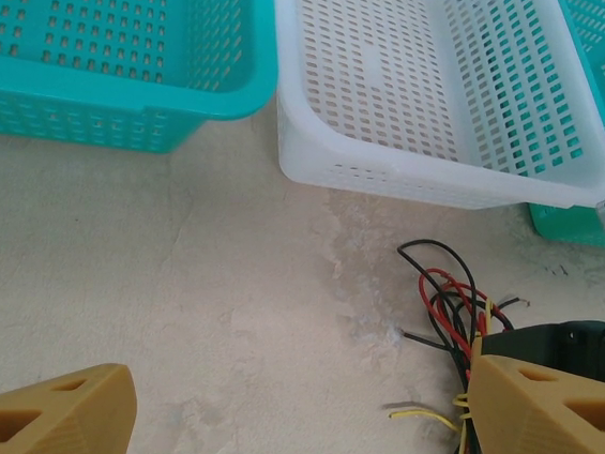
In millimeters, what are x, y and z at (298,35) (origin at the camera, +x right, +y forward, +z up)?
(-2, 228, 105)

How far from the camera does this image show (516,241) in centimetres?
39.6

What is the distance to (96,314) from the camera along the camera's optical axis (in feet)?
0.766

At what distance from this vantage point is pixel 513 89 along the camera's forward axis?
1.243ft

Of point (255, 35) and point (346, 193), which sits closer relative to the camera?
point (255, 35)

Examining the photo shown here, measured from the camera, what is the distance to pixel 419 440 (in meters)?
0.284

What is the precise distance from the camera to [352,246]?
31.9cm

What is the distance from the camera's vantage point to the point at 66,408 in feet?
0.231

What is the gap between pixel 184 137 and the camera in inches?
9.82

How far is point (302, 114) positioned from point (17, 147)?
0.178 m

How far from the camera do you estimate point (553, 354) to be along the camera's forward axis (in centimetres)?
18.1

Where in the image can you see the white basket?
(427, 184)

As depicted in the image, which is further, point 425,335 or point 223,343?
point 425,335

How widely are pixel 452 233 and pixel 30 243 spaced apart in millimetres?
315

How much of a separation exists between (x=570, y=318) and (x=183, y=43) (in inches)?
16.27

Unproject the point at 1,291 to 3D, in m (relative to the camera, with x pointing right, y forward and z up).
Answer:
(-0.161, 0.219, -0.035)

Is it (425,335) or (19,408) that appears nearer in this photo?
(19,408)

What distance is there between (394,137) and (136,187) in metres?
0.221
